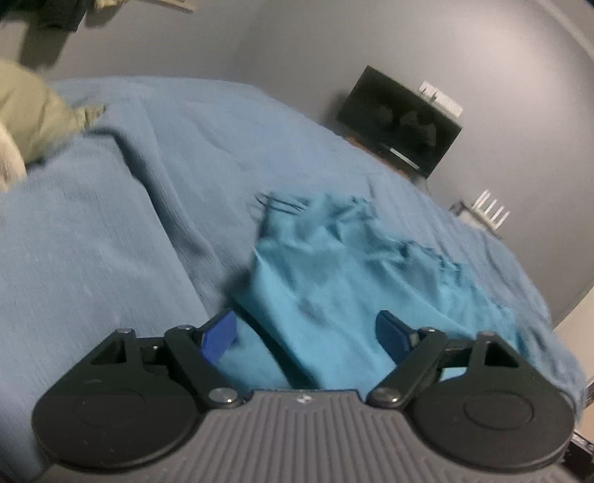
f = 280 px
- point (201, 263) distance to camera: 27.3 cm
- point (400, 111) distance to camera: 178.6 cm
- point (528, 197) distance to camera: 171.4 cm
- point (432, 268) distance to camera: 37.4 cm
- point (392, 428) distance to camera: 4.7 cm
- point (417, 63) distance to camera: 167.5 cm
